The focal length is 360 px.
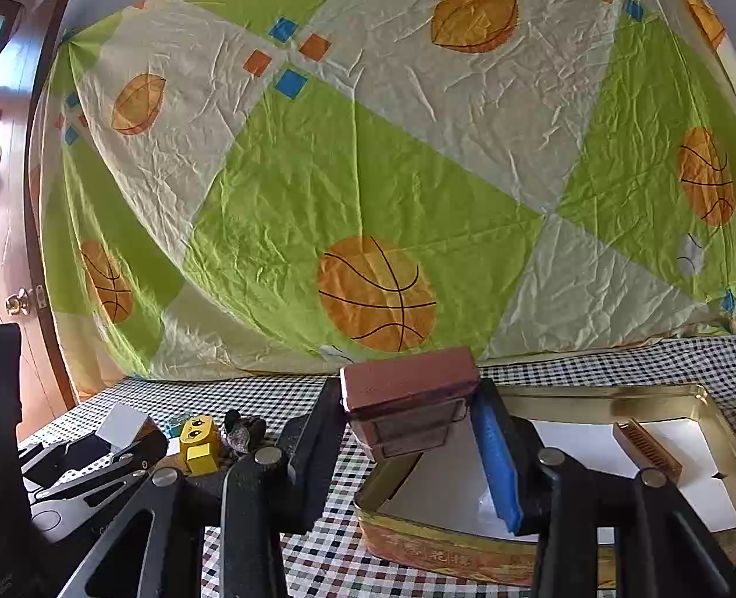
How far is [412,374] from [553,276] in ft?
1.319

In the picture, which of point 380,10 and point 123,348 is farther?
point 123,348

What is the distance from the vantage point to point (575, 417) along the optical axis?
30.5 cm

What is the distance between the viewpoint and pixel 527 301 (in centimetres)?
44.3

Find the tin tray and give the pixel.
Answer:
[519, 549]

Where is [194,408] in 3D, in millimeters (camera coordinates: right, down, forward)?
(-273, 167, 491)

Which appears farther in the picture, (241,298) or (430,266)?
(241,298)

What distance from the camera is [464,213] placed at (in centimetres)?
43.3

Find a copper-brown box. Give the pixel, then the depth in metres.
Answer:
(409, 380), 0.103 metres

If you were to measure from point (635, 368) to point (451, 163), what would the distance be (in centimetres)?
37.2

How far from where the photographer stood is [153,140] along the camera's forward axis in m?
0.475

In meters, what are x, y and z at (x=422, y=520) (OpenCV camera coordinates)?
(0.037, 0.171, 0.236)

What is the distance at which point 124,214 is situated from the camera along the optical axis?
0.536 meters

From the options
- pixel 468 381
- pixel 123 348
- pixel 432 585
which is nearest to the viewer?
pixel 468 381

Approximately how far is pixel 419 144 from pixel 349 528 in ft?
1.405

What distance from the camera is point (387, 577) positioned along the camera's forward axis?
191 mm

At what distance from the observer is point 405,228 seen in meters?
0.448

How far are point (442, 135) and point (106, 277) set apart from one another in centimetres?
62.9

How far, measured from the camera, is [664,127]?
0.347 m
